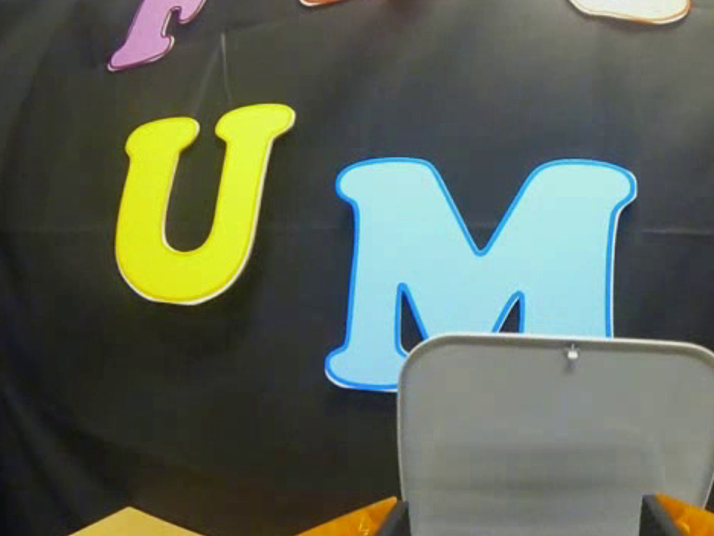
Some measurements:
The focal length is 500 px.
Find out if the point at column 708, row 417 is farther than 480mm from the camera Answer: nope
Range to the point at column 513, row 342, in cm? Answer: Roughly 24.2cm.
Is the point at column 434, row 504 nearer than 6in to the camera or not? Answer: nope
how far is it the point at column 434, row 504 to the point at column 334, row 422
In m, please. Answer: Around 0.319m, point to point.
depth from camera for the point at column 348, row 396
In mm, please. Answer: I'd estimate 573mm.
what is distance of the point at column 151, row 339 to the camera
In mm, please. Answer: I'd estimate 680mm.
